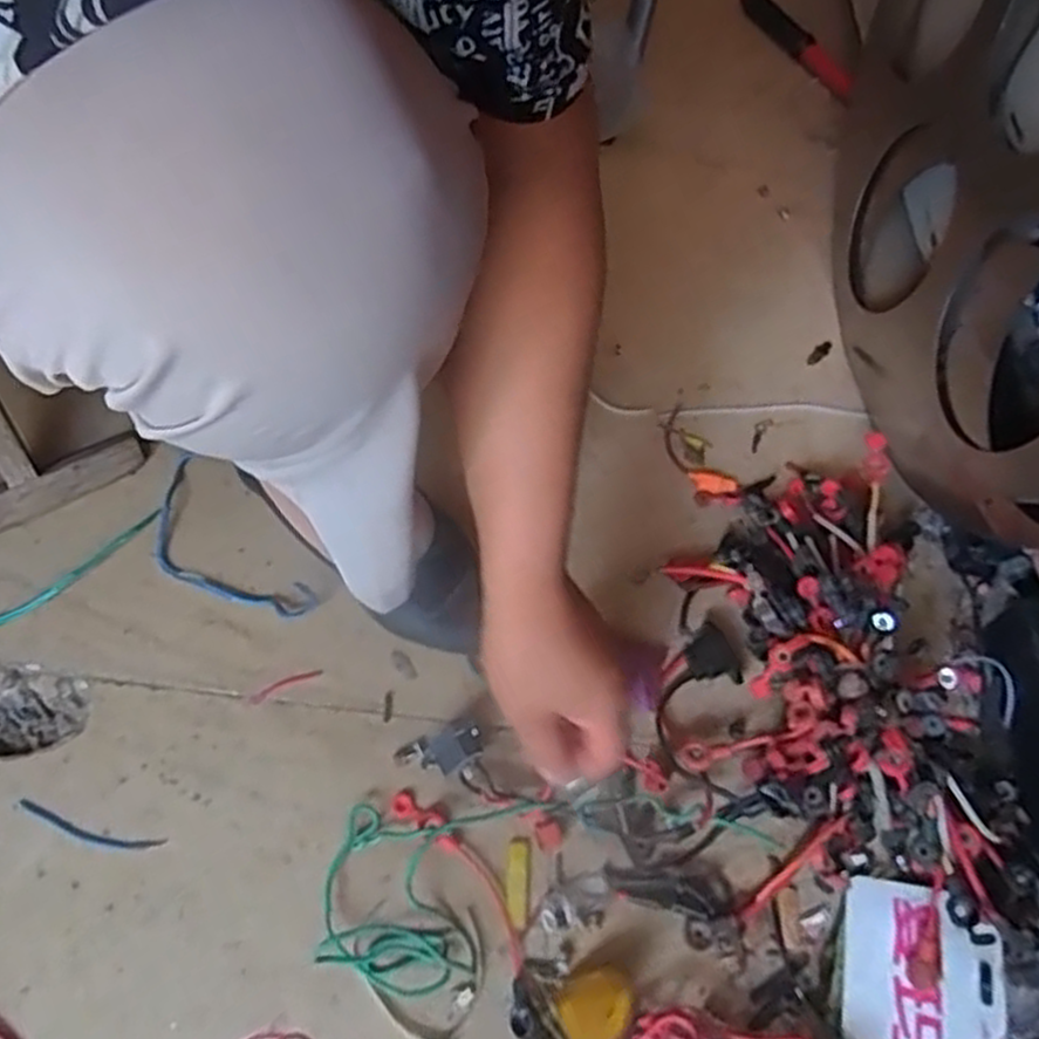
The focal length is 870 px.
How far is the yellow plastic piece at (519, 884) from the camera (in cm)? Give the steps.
Opposite edges: (520, 836), (517, 931)
Actual size ≈ 5.7 cm
Size in the image = sqrt((520 - 517)^2 + (931 - 836)^2) = 95 px
Depth = focal length * actual size / size in the image = 870 * 5.7 / 95 = 52.2 cm
